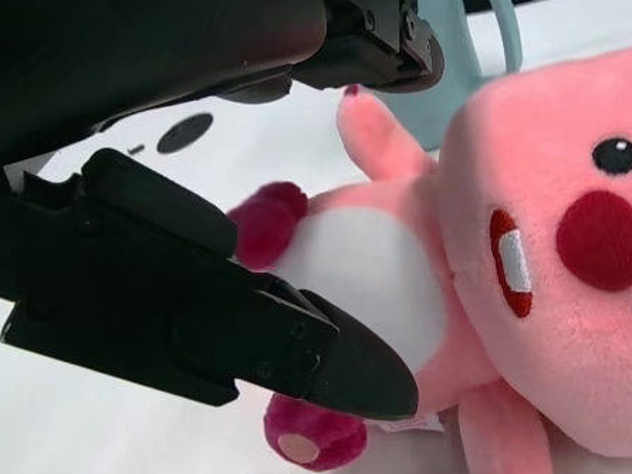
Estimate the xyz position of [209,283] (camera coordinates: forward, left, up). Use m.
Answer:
(0.096, 0.018, -0.008)

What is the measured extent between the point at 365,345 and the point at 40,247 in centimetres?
6.3

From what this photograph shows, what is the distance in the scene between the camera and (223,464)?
23.5cm

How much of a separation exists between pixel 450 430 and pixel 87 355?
15.3 cm

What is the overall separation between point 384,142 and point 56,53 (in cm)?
13.7

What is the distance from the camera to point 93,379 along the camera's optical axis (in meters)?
0.304

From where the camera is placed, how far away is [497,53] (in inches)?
14.59

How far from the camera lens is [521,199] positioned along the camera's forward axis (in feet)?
0.418

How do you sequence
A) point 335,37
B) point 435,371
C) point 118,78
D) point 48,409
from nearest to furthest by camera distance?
point 118,78 < point 335,37 < point 435,371 < point 48,409

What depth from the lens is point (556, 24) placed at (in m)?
0.378

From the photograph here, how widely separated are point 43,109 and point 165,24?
17 millimetres

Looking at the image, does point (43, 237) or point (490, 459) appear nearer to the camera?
point (43, 237)

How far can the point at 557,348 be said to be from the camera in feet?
0.420

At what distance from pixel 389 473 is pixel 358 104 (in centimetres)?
13.0

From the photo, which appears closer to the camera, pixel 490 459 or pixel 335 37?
pixel 335 37

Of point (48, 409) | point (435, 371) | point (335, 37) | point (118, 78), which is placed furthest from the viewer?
point (48, 409)

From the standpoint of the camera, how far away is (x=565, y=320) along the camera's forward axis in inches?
4.96

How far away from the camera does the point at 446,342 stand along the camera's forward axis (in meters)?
0.156

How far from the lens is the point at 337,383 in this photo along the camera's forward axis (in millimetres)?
111

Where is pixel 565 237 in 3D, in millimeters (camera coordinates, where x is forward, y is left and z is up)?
(124, -56, 0)

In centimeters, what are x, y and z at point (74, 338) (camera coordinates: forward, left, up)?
(8.5, 3.5, -1.5)

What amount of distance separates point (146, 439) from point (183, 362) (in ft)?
0.619
